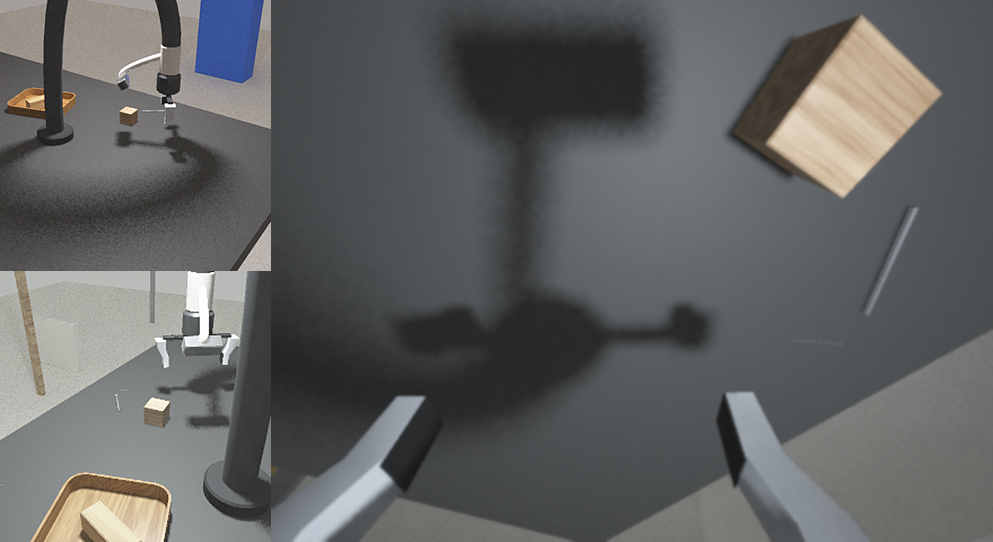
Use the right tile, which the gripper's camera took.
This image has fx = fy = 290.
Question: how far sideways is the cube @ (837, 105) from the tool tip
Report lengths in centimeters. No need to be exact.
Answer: right 8 centimeters

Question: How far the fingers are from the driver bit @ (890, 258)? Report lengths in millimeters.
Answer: around 167 millimeters

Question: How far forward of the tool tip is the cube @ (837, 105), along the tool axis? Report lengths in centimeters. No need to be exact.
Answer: around 3 centimeters

